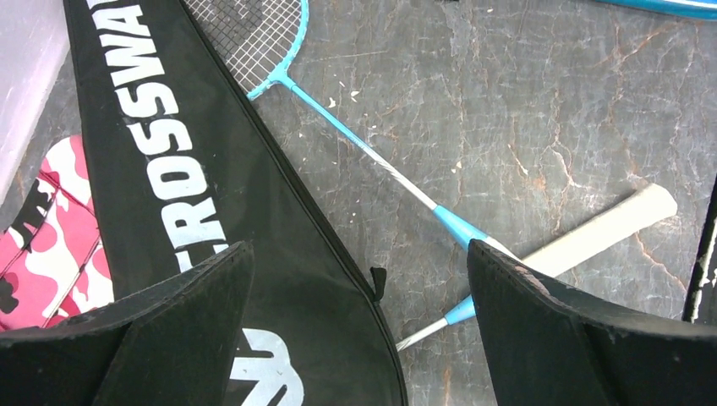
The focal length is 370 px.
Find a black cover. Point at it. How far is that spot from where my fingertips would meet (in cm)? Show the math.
Where the fingertips would meet: at (359, 250), depth ≈ 14.9 cm
Black cover: at (317, 357), depth ≈ 30.5 cm
Forward = object depth − fingertip depth = 30.5 − 14.9 = 15.6 cm
Right of the fingertips ≈ -3.7 cm
Down from the fingertips ≈ 11.0 cm
Distance = √(forward² + right² + down²) = √(15.6² + (-3.7)² + 11.0²) = 19.4 cm
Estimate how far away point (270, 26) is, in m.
0.39
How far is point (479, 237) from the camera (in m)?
0.29
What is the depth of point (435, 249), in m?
0.34
